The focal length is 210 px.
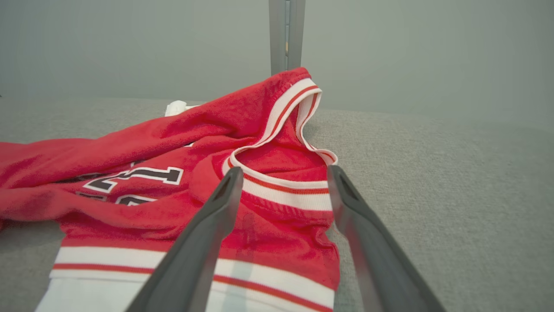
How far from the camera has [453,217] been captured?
0.537 feet

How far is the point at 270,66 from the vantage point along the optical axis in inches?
21.48

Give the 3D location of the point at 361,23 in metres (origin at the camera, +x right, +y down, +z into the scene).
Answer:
(0.187, -0.287, 0.463)

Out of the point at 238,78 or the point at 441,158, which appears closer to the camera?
the point at 441,158

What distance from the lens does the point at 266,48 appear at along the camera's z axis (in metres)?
0.517

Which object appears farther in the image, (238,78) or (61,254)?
(238,78)

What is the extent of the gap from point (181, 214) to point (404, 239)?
6.18 inches

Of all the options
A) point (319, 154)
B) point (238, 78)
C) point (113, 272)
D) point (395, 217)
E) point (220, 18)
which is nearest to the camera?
point (113, 272)

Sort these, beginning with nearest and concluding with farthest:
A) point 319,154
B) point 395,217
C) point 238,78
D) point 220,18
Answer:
1. point 395,217
2. point 319,154
3. point 220,18
4. point 238,78

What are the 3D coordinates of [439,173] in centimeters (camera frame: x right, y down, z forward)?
(15.5, 1.8, 20.0)

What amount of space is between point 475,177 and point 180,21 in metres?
0.611

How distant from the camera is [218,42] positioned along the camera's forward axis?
20.37 inches

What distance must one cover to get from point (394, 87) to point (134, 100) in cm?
57.2

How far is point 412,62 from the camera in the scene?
49.7 cm

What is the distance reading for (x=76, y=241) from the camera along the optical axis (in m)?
0.135

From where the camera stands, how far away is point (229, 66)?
1.811 ft

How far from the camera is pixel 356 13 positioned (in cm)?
45.2

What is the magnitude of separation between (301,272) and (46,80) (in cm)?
96.1

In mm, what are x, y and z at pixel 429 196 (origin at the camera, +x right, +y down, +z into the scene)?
(130, 36, 179)

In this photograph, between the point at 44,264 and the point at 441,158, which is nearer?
the point at 44,264

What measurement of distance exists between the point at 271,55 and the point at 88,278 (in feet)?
1.730

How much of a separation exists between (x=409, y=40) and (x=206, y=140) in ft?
1.686

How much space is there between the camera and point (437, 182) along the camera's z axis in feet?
0.625
